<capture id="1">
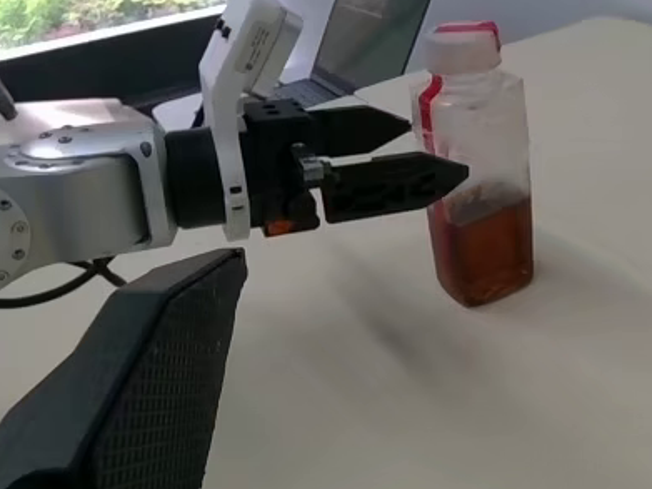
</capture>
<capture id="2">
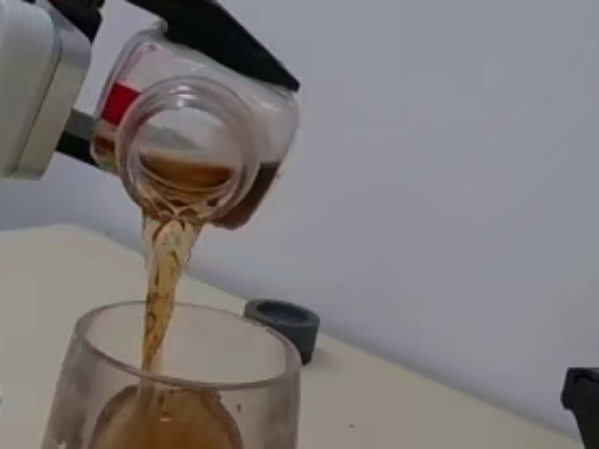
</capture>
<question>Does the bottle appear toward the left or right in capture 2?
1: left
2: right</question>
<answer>1</answer>
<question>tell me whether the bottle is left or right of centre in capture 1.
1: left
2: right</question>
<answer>2</answer>
